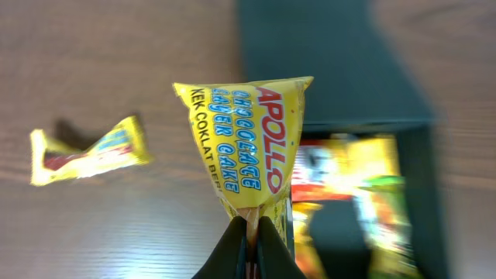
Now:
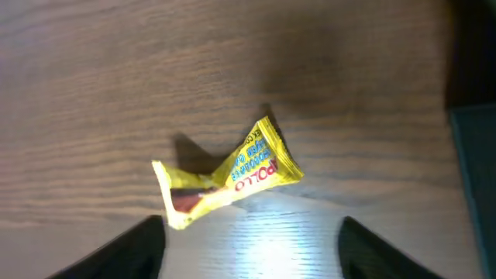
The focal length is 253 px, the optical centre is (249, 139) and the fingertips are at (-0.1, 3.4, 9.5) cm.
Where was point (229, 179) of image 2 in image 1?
[94, 149]
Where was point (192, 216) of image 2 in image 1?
[56, 174]
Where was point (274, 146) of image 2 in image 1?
[134, 137]
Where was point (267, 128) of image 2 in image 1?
[131, 124]
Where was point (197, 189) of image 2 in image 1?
[67, 154]
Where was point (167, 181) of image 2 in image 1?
[43, 145]
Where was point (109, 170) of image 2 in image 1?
out of view
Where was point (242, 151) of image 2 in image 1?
[109, 134]
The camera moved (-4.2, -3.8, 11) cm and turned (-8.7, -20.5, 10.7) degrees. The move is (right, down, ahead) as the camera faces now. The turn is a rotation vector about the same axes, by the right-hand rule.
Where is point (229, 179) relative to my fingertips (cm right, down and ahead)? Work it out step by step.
Same point in image 1: (94, 149)
Lens distortion: small
Without the rotation = (94, 149) rotated by (8.7, 20.5, -10.7) degrees = (200, 129)
Disparity in y = 129 - 179 = -50 px
Pixels from centre = 129 - 139 = -10 px
Depth = (focal length · move down - pixels from centre · move ahead) / disparity = (253 · (-3.8) - (-10) · 11) / (-50) = (-961.4 - (-110)) / (-50) = -851.4 / (-50) = 17.0 cm
Right of the camera = (x - centre x) · depth / focal length = (229 - 249) · 17.0 / 253 = -1.3 cm
Down from the camera = (y - centre y) · depth / focal length = (179 - 139) · 17.0 / 253 = 2.7 cm
From the fingertips = (right, down, depth) - fingertips = (-1.3, 2.7, 17.0) - (-0.1, 3.4, 9.5) = (-1.2, -0.7, 7.5) cm
Would the fingertips close on that exact spot? no
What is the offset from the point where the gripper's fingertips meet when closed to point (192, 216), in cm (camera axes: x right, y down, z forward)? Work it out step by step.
Same point in image 1: (56, 174)
Lens distortion: small
Without the rotation = (56, 174) rotated by (8.7, 20.5, -10.7) degrees = (178, 154)
Disparity in y = 154 - 216 = -62 px
Pixels from centre = 154 - 139 = 15 px
Depth = (focal length · move down - pixels from centre · move ahead) / disparity = (253 · (-3.8) - 15 · 11) / (-62) = (-961.4 - 165) / (-62) = -1126.4 / (-62) = 18.2 cm
Right of the camera = (x - centre x) · depth / focal length = (192 - 249) · 18.2 / 253 = -4.1 cm
Down from the camera = (y - centre y) · depth / focal length = (216 - 139) · 18.2 / 253 = 5.5 cm
From the fingertips = (right, down, depth) - fingertips = (-4.1, 5.5, 18.2) - (-0.1, 3.4, 9.5) = (-4.0, 2.1, 8.7) cm
Would the fingertips close on that exact spot? no
